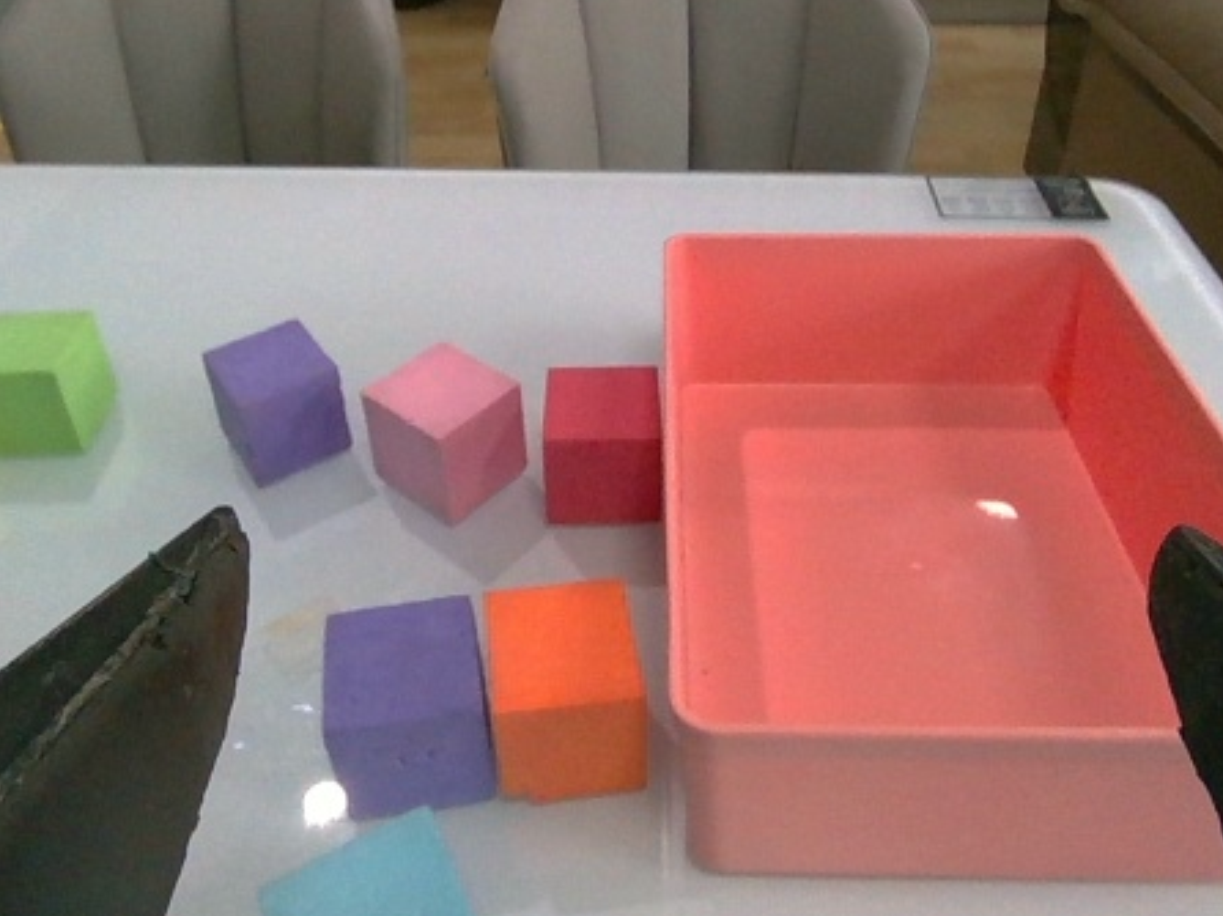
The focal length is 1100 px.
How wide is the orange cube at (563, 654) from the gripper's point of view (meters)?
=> The real width of the orange cube at (563, 654) is roughly 0.060 m.
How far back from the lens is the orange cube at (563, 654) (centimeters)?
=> The orange cube at (563, 654) appears at a camera distance of 43.0 cm.
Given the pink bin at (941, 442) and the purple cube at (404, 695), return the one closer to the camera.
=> Comparing the pink bin at (941, 442) with the purple cube at (404, 695), the nearer to the camera is the purple cube.
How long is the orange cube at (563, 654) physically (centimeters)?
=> Taking its longest dimension, the orange cube at (563, 654) measures about 8.5 cm.
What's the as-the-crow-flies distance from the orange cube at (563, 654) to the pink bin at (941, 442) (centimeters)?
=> The direct distance between the orange cube at (563, 654) and the pink bin at (941, 442) works out to 28.9 cm.
